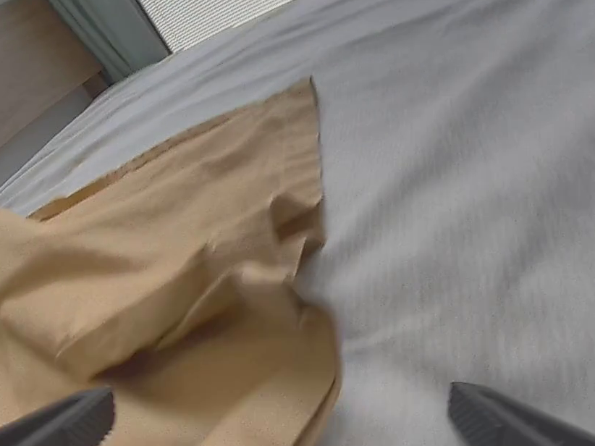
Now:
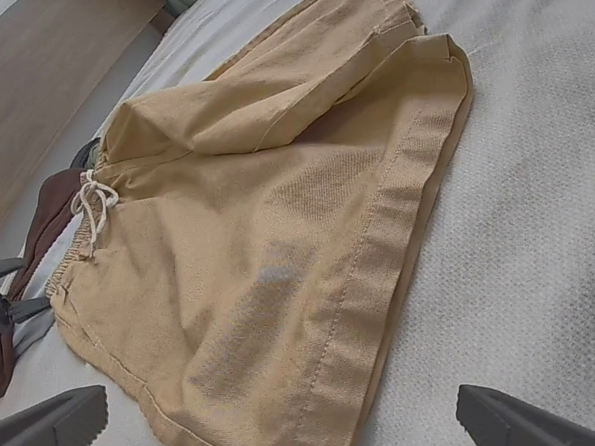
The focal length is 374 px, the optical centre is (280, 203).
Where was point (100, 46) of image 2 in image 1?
[20, 101]
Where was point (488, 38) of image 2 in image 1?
[414, 305]
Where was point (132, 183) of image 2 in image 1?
out of view
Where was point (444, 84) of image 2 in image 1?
[314, 400]
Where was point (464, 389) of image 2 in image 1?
on the gripper
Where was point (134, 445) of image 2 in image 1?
out of view
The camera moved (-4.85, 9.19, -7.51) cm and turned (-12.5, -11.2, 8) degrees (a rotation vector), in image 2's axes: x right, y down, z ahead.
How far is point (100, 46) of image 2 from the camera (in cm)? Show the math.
In image 1: (20, 101)
Lens distortion: too large to triangulate
Depth by eye ~ 114.1 cm
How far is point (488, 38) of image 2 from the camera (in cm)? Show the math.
In image 1: (414, 305)
Lens distortion: too large to triangulate
Depth by eye ~ 18.1 cm
